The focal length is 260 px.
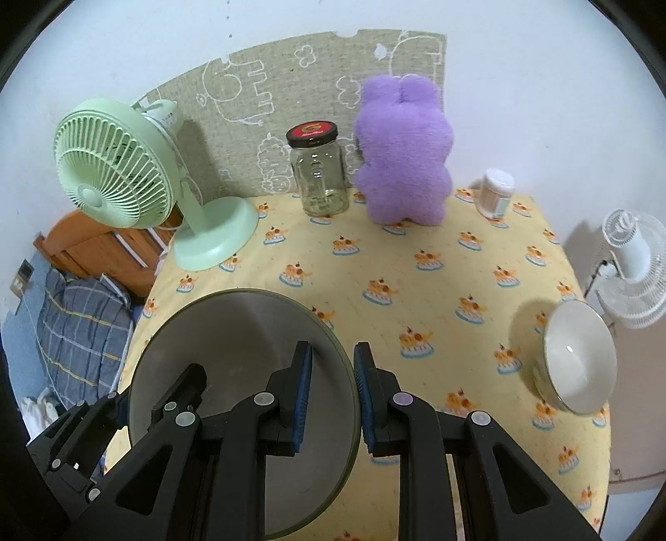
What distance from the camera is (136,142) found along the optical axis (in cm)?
16.3

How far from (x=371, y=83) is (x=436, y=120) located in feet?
0.34

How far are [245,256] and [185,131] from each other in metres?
0.27

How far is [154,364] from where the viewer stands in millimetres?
114

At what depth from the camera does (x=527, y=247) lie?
1.016 feet

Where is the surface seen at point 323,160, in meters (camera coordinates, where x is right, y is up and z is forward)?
(-0.011, 0.164, 0.309)

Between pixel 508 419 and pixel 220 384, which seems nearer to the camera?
pixel 220 384

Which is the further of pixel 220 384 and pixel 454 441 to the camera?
pixel 220 384

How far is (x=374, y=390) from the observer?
0.271 ft

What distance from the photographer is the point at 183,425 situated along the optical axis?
0.197ft

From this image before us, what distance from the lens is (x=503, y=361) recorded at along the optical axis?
0.23 m

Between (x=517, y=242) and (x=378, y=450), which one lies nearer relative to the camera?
(x=378, y=450)

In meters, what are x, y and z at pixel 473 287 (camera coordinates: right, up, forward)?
(0.180, -0.003, 0.289)

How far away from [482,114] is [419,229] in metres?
0.23

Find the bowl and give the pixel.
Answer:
(576, 361)

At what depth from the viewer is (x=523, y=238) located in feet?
1.05

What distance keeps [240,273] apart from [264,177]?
0.20 meters

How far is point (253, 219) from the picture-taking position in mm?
407
